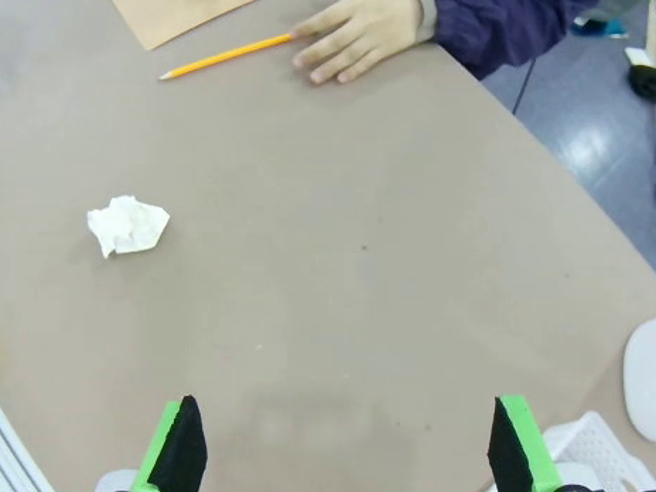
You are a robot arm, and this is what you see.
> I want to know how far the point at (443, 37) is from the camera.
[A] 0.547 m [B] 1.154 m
[A]
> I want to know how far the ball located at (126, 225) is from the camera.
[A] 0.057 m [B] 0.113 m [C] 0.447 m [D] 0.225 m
[C]
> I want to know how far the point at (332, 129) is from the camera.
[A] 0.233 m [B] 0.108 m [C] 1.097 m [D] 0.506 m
[D]
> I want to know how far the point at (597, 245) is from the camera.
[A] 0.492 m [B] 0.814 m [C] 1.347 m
[A]
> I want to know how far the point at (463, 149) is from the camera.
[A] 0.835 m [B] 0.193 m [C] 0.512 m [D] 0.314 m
[C]
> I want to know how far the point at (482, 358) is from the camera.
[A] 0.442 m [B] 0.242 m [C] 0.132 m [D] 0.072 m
[A]
